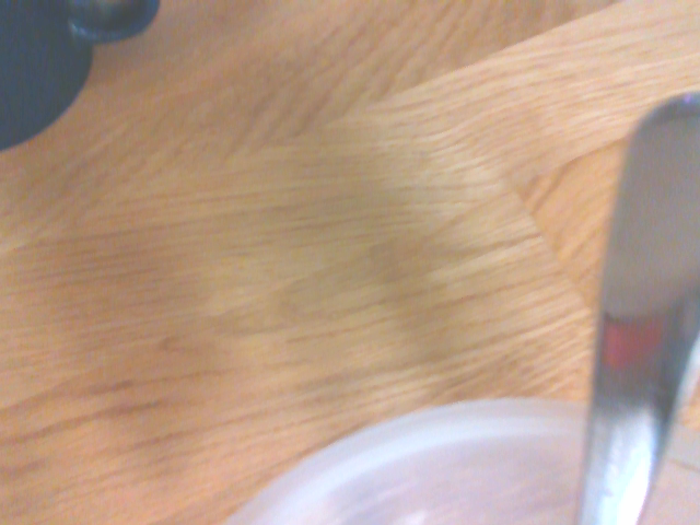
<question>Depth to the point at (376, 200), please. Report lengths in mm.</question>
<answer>Approximately 222mm.</answer>
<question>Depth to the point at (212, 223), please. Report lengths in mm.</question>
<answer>Approximately 220mm.</answer>
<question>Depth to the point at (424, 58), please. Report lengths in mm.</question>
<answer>Approximately 242mm.</answer>
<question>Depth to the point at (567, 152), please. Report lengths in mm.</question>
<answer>Approximately 228mm.</answer>
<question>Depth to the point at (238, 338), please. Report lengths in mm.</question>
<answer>Approximately 207mm.</answer>
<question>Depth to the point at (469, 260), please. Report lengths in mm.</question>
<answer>Approximately 215mm.</answer>
